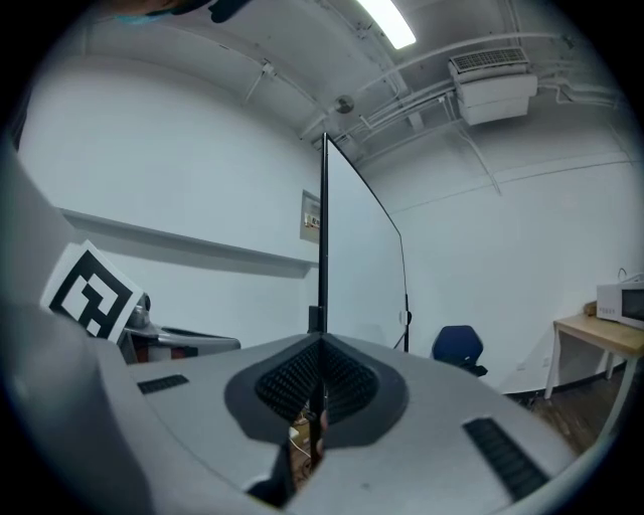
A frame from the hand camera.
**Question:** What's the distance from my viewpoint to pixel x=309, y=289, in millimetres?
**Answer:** It's about 1503 mm away.

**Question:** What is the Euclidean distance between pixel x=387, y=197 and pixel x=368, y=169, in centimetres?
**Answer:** approx 62.9 cm

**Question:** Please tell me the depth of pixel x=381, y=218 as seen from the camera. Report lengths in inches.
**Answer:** The depth is 33.8 in.

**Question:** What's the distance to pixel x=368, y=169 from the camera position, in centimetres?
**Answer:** About 208.7 cm.

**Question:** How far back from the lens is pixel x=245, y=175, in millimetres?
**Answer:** Its depth is about 1037 mm.

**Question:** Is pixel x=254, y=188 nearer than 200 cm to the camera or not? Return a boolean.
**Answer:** true

